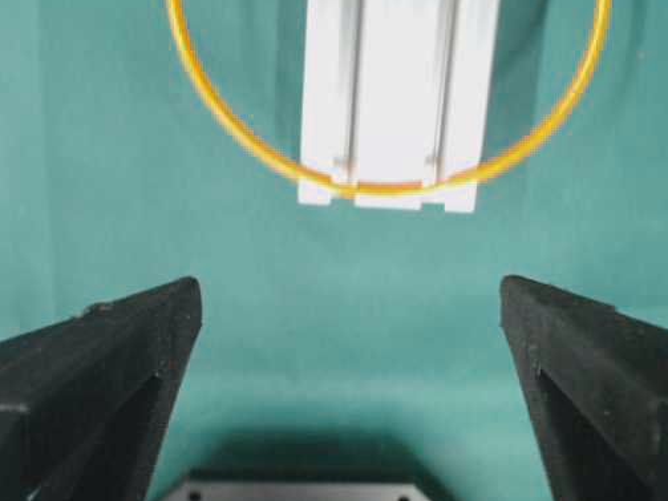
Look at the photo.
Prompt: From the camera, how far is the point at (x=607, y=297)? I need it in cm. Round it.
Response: Approx. 34 cm

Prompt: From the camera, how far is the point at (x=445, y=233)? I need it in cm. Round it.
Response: Approx. 33 cm

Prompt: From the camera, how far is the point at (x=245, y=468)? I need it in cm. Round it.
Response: Approx. 37 cm

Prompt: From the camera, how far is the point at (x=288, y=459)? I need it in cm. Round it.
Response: Approx. 37 cm

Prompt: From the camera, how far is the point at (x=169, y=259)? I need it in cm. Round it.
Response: Approx. 33 cm

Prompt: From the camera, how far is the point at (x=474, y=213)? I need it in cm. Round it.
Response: Approx. 33 cm

